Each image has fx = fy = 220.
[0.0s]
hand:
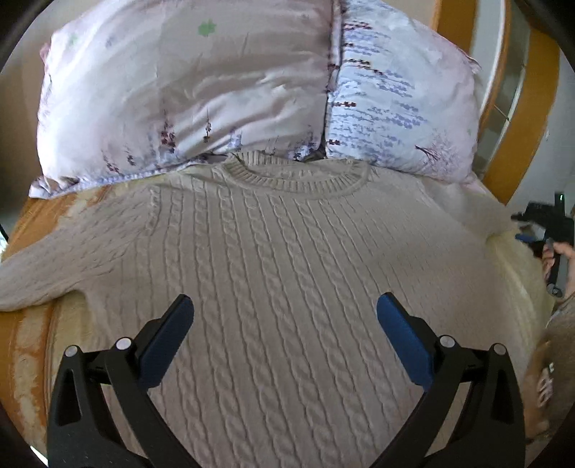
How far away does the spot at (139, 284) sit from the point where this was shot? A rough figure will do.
Roughly 16 centimeters.
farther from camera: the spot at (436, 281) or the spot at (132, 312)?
The spot at (436, 281) is further away.
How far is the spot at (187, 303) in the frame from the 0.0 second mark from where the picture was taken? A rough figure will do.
Roughly 10 centimeters.
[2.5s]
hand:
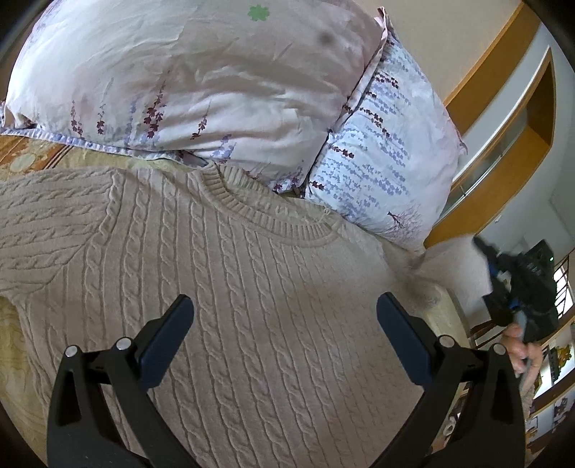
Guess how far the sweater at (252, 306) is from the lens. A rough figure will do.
Depth: 18 centimeters.
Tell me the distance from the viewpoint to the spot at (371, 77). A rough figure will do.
28 centimeters.
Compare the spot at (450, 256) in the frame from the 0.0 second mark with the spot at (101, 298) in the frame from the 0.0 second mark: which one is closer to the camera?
The nearer one is the spot at (101, 298) in the frame from the 0.0 second mark.
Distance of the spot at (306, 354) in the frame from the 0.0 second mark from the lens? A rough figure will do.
Close to 15 centimeters.
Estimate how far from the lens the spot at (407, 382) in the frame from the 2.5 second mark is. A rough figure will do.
Estimated at 21 centimeters.
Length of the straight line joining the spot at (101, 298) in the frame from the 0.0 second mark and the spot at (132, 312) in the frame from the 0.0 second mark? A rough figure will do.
Around 3 centimeters, point to point.
